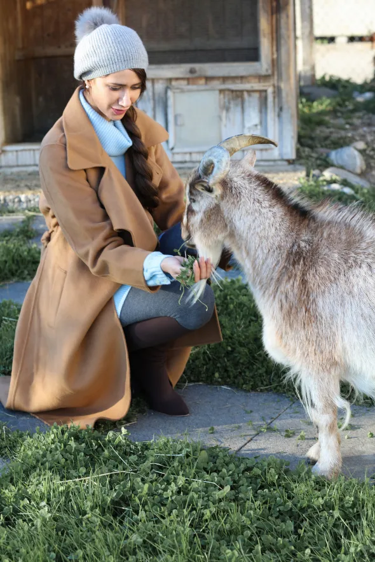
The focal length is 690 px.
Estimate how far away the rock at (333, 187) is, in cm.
821.1
